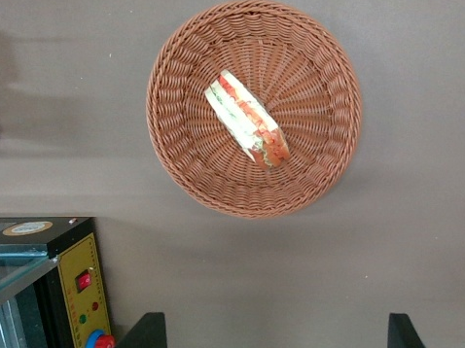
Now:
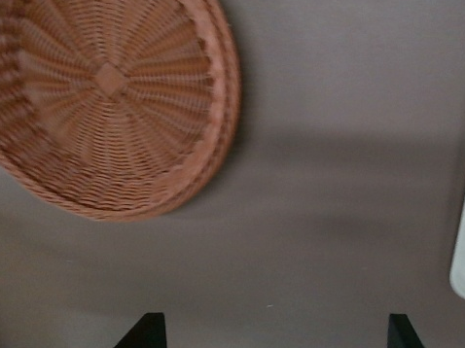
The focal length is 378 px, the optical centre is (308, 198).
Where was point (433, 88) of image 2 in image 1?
out of view
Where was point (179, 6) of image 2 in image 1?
[309, 61]
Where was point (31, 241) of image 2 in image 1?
[171, 247]
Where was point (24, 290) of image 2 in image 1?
[161, 290]
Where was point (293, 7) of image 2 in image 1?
[386, 58]
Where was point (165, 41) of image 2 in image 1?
[298, 85]
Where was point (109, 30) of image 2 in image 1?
[256, 80]
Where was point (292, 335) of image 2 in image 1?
[382, 298]
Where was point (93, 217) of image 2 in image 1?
[249, 216]
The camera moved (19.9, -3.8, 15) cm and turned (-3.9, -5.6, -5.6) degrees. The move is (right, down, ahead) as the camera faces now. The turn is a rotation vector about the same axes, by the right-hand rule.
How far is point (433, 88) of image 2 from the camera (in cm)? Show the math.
In image 1: out of view, so can't triangulate
Depth by eye ≈ 37.6 cm
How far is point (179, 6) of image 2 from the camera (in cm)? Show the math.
In image 1: (309, 61)
Lens distortion: small
Corrected for the turn = (309, 61) rotated by (3.9, 5.6, 5.6) degrees = (362, 33)
Disparity in x = 362 - 179 = 183 px
Pixels from centre = 362 - 308 = 54 px
Depth = (focal length · move right - pixels from centre · move ahead) / disparity = (378 · 19.9 - 54 · 15) / 183 = (7522.2 - 810) / 183 = 6712.2 / 183 = 36.7 cm
